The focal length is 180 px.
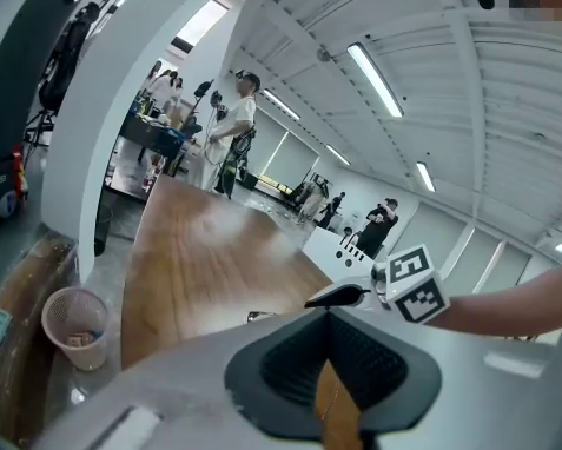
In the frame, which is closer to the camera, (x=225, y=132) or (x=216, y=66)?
(x=225, y=132)

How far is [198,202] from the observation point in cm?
68.2

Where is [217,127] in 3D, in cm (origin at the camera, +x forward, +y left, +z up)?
(162.0, 65.7, 93.5)

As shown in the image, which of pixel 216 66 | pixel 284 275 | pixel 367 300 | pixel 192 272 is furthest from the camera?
pixel 216 66

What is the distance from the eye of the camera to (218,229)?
1.896ft

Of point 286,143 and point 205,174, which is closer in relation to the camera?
point 205,174

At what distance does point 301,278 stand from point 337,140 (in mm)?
4771

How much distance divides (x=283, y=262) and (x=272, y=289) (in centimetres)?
17.3

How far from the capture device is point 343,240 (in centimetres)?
231.5

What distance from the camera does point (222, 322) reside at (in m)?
0.279

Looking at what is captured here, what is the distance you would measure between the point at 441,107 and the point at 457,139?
65.7 centimetres

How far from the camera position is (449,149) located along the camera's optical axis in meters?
1.951

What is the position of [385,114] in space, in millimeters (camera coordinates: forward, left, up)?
(2390, -1734, 1932)

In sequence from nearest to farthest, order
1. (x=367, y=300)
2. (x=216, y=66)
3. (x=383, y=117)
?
(x=367, y=300) < (x=383, y=117) < (x=216, y=66)

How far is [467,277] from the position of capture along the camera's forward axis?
8.271ft

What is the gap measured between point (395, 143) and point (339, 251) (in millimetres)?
2680

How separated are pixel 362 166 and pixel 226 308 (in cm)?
490.7

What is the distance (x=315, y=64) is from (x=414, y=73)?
161.7cm

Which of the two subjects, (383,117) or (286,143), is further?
(286,143)

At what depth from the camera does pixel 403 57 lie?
1174 millimetres

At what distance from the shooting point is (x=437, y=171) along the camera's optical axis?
274.8cm

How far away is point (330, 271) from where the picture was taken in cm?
233.4

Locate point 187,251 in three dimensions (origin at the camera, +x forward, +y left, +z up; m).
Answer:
(0.397, 0.212, -0.060)
